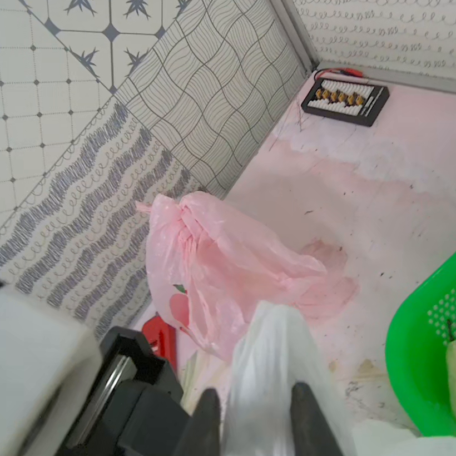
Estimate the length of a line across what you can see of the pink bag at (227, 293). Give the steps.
Real size ~ 15.5 cm
Edge pixels: (205, 348), (257, 221)
Apparent size = sqrt((257 - 205)**2 + (348 - 221)**2) = 137 px
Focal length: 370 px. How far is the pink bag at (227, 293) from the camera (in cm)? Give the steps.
Distance = focal length * real size / apparent size = 370 * 15.5 / 137 = 41.9 cm
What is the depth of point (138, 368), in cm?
15.9
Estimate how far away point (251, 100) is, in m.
0.74
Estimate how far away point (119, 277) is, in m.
0.67
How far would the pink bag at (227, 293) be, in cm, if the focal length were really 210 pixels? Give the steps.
Distance = focal length * real size / apparent size = 210 * 15.5 / 137 = 23.8 cm
